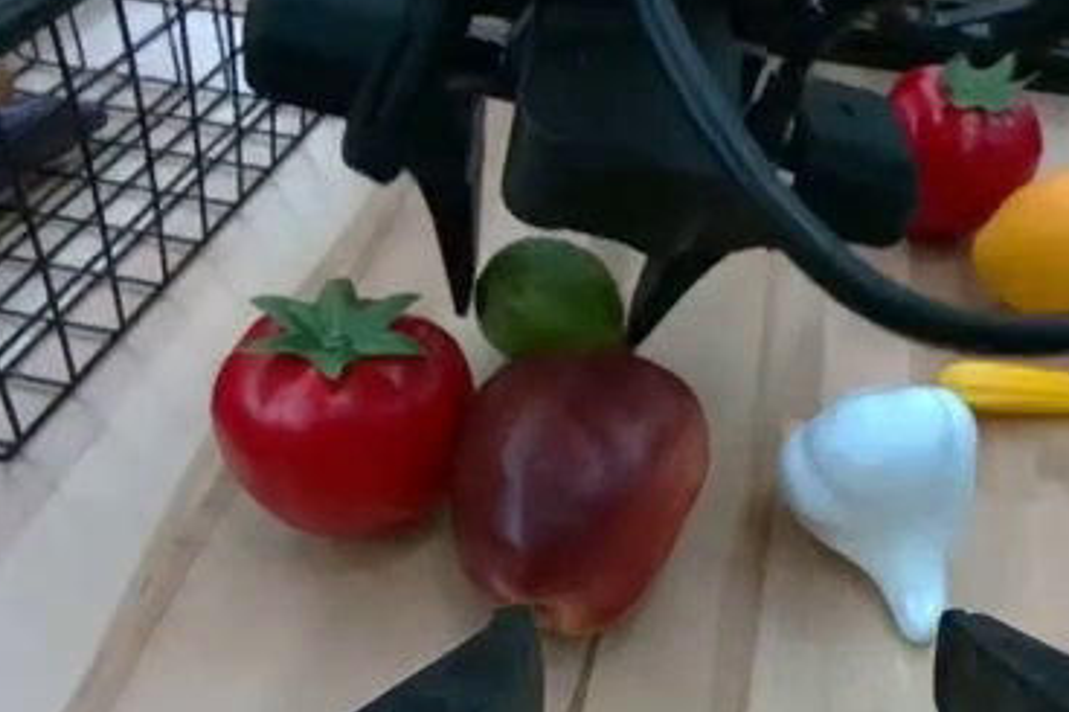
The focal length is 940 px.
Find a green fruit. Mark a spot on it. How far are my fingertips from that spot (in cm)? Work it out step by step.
Where the fingertips would meet: pixel (746, 650), depth ≈ 11.0 cm
Green fruit: pixel (550, 297), depth ≈ 30.5 cm
Forward = object depth - fingertip depth = 30.5 - 11.0 = 19.5 cm
Right of the fingertips ≈ -4.5 cm
Down from the fingertips ≈ -8.0 cm
Distance = sqrt(forward^2 + right^2 + down^2) = sqrt(19.5^2 + (-4.5)^2 + (-8.0)^2) = 21.6 cm
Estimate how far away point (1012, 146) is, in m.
0.36
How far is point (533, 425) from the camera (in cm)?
23.7
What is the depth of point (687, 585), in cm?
27.9
